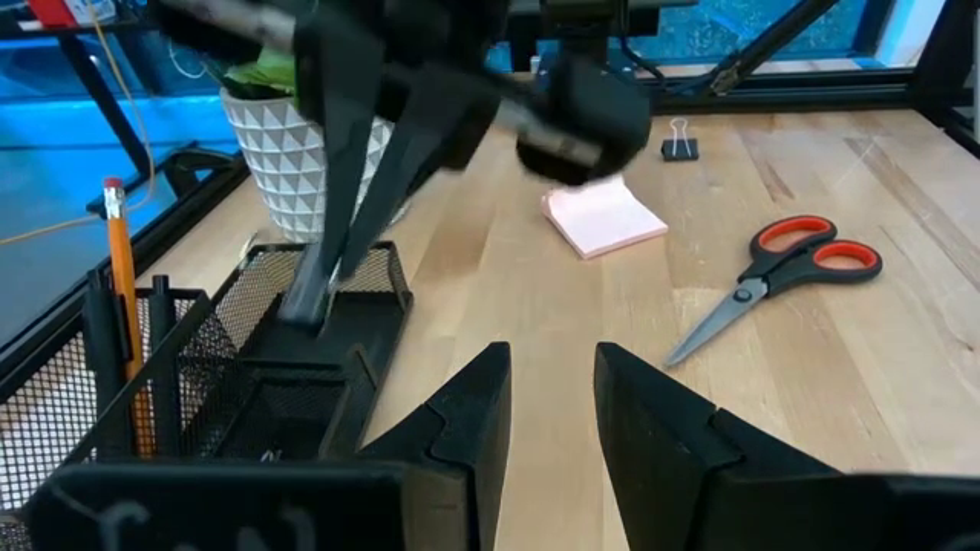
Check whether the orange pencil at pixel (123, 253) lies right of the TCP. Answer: No.
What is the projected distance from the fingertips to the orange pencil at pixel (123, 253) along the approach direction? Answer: Looks like 11.3 centimetres.
